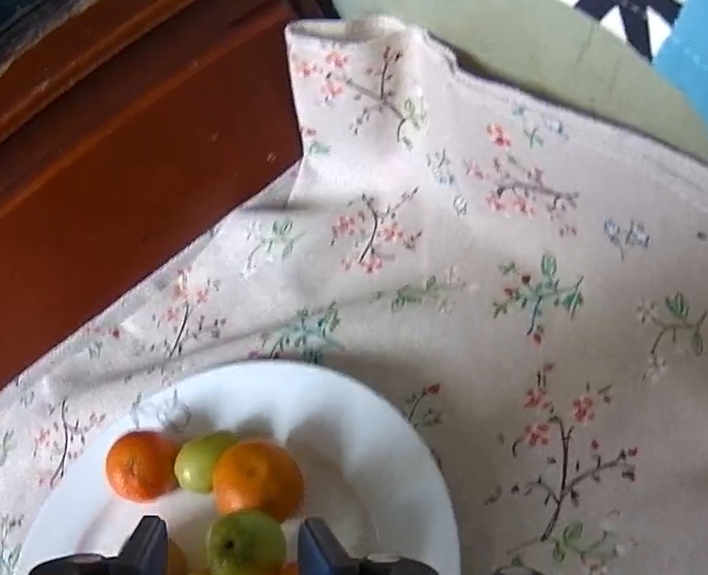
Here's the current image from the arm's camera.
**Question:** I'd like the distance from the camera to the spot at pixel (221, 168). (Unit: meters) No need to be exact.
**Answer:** Approximately 0.33 meters.

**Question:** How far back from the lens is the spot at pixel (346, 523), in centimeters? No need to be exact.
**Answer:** Approximately 21 centimeters.

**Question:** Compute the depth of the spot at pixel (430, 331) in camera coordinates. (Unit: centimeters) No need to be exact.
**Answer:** Approximately 26 centimeters.

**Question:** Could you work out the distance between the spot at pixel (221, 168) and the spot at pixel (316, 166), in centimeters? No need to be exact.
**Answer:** Approximately 5 centimeters.

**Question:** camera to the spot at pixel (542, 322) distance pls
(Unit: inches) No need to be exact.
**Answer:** Approximately 10 inches.

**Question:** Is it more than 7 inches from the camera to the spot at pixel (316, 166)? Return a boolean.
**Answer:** True

